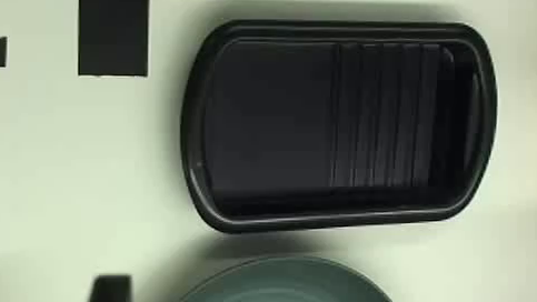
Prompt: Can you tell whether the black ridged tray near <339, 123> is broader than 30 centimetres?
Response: no

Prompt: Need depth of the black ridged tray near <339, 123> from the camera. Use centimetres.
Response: Approximately 62.0 centimetres.

